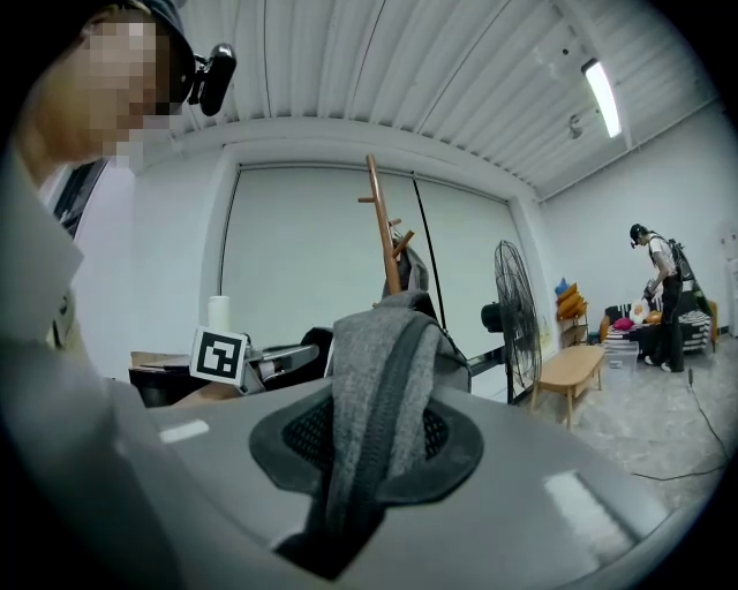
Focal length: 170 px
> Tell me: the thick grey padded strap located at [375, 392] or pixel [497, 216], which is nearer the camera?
thick grey padded strap located at [375, 392]
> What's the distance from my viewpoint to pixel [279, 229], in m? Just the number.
1.19
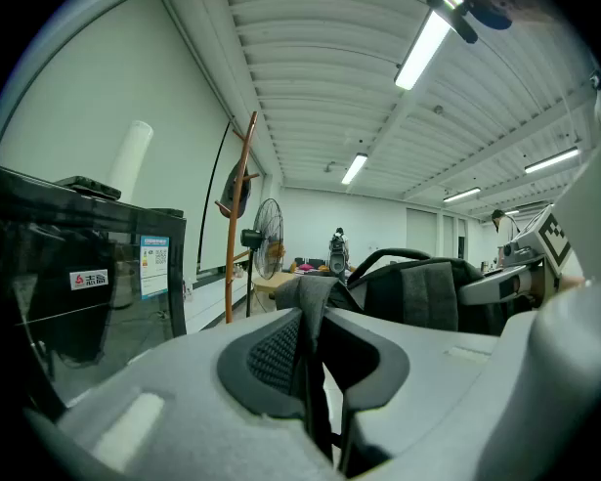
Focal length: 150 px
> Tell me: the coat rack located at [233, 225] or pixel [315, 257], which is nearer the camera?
coat rack located at [233, 225]
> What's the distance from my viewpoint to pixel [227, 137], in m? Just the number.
1.55
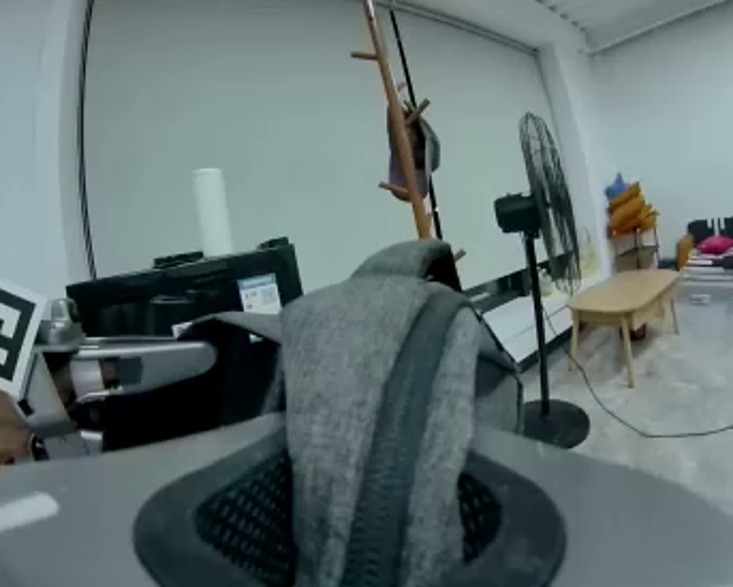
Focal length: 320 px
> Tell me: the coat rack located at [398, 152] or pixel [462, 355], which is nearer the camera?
pixel [462, 355]
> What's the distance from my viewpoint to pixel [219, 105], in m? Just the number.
1.22
